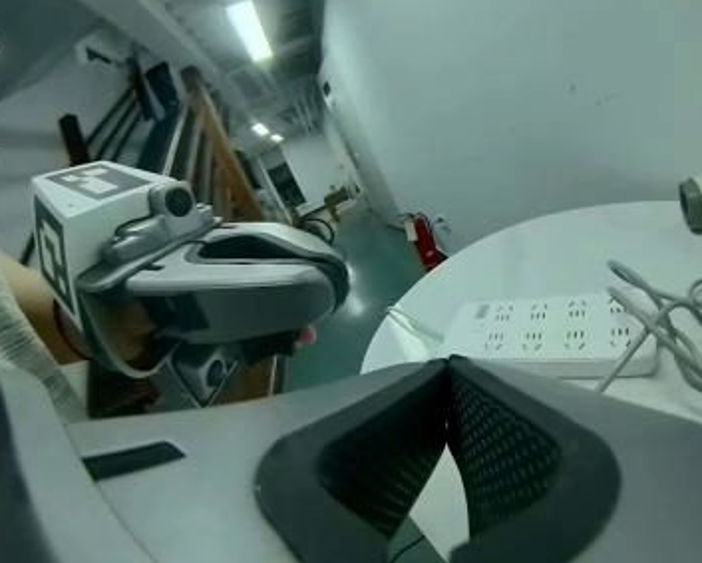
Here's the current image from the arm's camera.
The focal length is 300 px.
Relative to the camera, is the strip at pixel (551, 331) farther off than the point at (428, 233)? no
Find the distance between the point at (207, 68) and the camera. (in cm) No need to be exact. Its depth is about 249 centimeters.
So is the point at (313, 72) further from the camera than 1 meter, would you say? yes
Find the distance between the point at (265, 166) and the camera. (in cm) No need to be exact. Estimated at 439 centimeters.
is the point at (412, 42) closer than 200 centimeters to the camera yes
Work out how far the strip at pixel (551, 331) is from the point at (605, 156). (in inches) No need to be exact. 17 inches or so.
